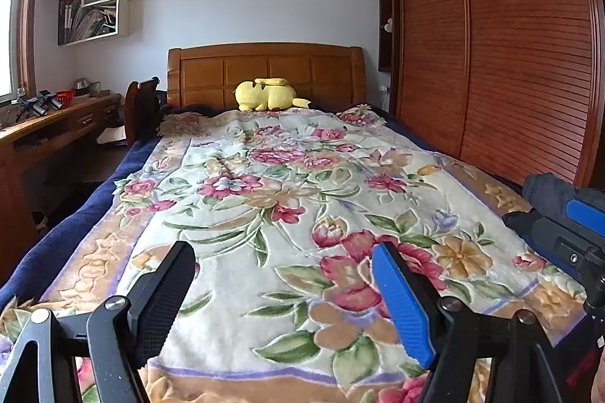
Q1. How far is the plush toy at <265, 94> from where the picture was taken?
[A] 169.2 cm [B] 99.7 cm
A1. A

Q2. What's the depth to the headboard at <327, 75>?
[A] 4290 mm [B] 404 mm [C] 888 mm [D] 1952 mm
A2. D

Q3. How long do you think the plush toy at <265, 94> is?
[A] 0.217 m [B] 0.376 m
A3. B

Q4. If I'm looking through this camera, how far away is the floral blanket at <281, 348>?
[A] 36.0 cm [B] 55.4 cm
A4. A

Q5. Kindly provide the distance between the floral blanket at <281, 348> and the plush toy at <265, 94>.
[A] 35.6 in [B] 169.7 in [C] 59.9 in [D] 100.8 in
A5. C

